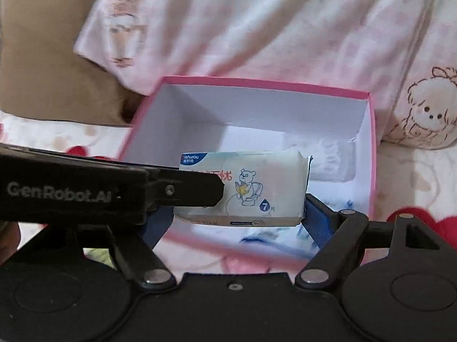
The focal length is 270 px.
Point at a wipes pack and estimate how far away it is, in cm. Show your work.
Position in the image: (265, 184)
Endpoints: (241, 152), (242, 226)
Span in pixels = √((242 - 241)² + (226 - 152)²) = 74 px
True span ≈ 3.8 cm
Depth = focal length · true span / span in pixels = 270 · 3.8 / 74 = 13.9 cm
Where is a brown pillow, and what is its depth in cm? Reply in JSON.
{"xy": [42, 81], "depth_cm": 47.5}
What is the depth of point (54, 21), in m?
0.420
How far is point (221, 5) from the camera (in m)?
0.326
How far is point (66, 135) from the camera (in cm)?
48.3
